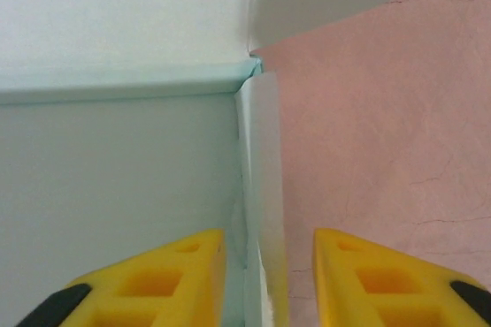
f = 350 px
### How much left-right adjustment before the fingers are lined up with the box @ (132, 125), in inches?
left: 1.8

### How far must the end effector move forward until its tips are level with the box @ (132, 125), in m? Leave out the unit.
0.037

